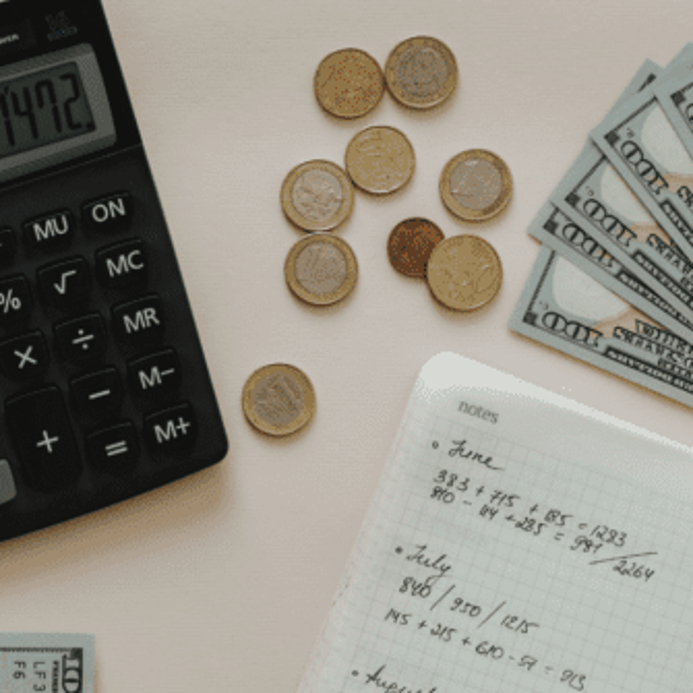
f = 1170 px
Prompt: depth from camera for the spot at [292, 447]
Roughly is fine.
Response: 39 cm

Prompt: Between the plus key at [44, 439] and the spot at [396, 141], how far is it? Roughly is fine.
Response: 15 cm

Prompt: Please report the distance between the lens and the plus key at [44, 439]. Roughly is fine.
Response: 37 cm

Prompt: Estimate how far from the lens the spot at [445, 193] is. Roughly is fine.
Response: 39 cm

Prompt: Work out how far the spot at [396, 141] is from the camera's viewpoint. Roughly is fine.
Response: 39 cm

